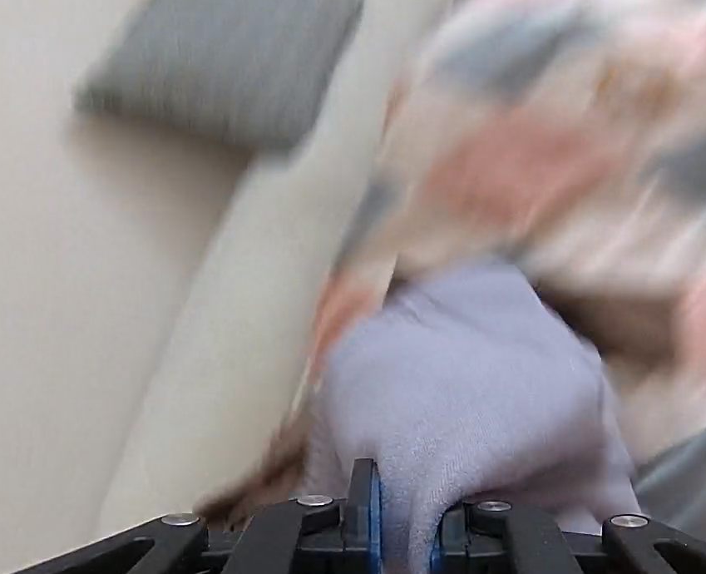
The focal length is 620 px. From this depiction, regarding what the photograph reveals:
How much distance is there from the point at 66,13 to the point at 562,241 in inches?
37.68

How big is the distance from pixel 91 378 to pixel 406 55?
2.455 feet

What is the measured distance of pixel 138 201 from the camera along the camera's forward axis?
979 mm

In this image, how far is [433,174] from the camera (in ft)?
1.95

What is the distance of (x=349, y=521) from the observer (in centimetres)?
9.7

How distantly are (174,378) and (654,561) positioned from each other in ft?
2.72

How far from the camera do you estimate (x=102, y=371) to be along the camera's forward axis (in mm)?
909

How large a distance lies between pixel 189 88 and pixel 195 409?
0.49 m

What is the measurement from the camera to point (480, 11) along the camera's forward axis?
62.9 centimetres

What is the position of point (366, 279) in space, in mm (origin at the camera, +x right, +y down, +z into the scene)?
(14, -7, 644)

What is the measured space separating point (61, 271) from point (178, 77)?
13.79 inches

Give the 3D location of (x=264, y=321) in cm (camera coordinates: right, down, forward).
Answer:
(-12.2, 4.6, 85.0)

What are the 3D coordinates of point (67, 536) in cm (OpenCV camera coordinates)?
(-44.6, 37.0, 83.1)

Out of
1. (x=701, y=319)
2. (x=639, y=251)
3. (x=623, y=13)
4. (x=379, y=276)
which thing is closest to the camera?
(x=701, y=319)

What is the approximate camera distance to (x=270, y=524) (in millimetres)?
89

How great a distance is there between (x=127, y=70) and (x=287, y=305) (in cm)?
46.5

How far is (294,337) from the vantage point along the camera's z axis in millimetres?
843

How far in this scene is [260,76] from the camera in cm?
95.1

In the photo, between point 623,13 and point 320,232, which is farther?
point 320,232

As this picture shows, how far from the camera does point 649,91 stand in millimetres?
461

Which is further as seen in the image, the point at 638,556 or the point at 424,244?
the point at 424,244

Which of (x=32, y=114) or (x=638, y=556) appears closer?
(x=638, y=556)

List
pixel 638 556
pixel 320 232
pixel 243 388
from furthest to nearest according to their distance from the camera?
pixel 320 232 > pixel 243 388 > pixel 638 556
